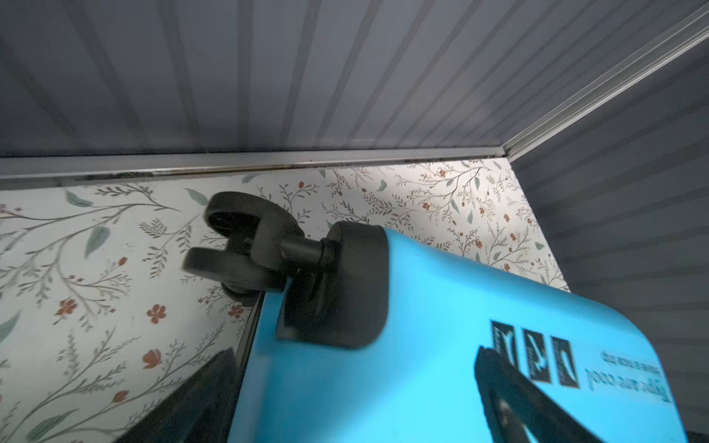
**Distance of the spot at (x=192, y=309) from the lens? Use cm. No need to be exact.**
It's about 27 cm away.

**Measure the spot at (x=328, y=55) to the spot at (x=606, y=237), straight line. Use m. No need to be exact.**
Straight line: 0.65 m.

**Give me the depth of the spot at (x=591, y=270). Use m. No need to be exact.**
Somewhere near 0.56 m.

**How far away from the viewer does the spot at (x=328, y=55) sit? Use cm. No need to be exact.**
About 27 cm from the camera.

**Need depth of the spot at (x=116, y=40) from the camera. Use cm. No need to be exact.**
Close to 20 cm.

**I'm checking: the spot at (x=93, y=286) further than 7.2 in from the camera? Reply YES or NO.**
YES

